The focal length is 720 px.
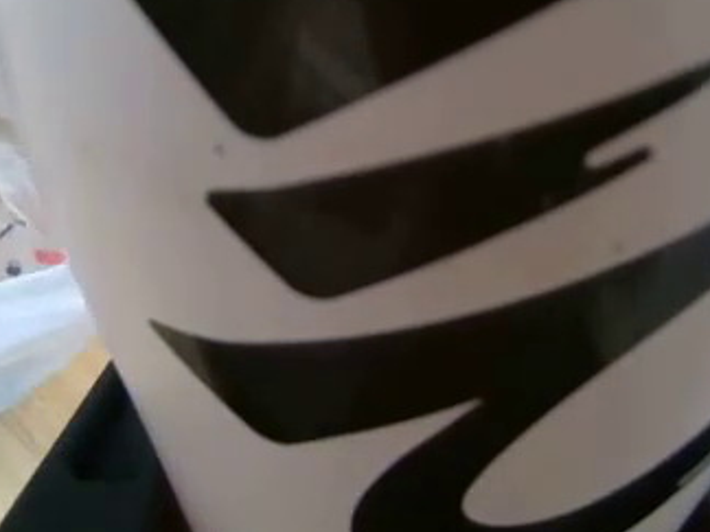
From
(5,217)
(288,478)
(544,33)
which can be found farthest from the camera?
(5,217)

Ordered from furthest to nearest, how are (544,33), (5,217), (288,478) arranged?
(5,217), (288,478), (544,33)

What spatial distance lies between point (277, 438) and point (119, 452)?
3.7cm

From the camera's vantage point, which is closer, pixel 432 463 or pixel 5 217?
pixel 432 463

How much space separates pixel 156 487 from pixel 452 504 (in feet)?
0.12

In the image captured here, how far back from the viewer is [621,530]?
0.216 ft

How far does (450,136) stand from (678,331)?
0.02 metres

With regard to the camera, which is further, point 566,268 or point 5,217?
point 5,217

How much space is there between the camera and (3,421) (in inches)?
12.21

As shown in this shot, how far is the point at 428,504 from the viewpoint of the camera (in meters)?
0.06

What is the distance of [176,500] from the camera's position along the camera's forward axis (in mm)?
83

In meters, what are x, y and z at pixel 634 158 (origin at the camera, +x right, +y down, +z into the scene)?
(0.016, -0.006, 0.043)

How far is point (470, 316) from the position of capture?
48 mm

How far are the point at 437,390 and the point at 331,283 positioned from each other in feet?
0.04

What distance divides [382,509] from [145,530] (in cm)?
2.8

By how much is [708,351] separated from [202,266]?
37mm

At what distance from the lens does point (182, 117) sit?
0.144ft

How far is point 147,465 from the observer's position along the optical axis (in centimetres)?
8.3

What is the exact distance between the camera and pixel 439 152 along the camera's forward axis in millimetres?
42

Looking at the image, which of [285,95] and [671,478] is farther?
[671,478]

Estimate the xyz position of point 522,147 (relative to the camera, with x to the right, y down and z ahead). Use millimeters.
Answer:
(10, -7, 42)

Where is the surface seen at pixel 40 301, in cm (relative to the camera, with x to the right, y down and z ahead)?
(-10.3, 1.2, 23.6)

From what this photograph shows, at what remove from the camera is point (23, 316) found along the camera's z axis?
0.762ft
